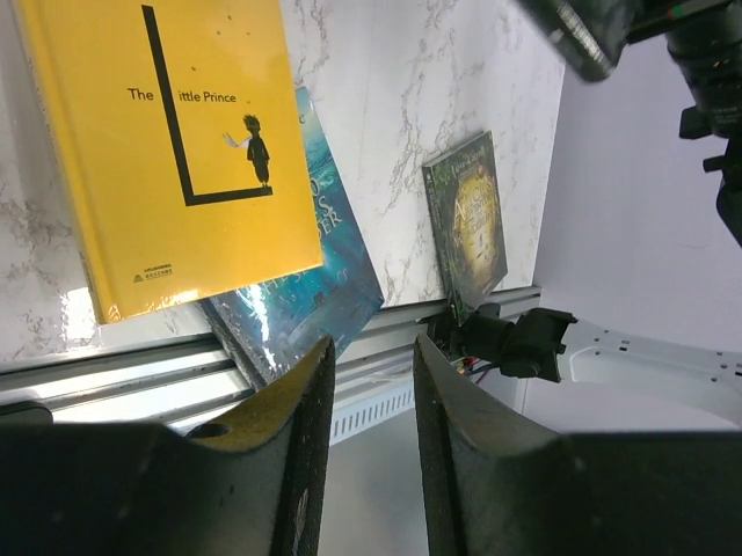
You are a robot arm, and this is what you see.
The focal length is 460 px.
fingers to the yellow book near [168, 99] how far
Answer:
19.6 cm
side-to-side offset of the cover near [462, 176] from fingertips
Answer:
10.5 cm right
